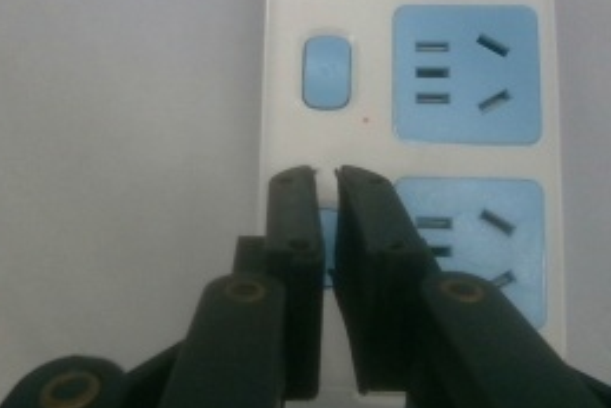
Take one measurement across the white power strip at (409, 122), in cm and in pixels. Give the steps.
Real size ~ 7.0 cm
Edge pixels: (263, 122), (557, 122)
Size in pixels = 557 - 263 = 294 px
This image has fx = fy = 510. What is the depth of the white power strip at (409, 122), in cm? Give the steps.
Distance from the camera = focal length * real size / size in pixels = 510 * 7.0 / 294 = 12.1 cm
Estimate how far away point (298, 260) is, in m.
0.075
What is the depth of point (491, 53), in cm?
12.3
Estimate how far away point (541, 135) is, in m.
0.120
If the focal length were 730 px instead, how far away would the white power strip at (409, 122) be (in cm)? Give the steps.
Distance from the camera = focal length * real size / size in pixels = 730 * 7.0 / 294 = 17.4 cm
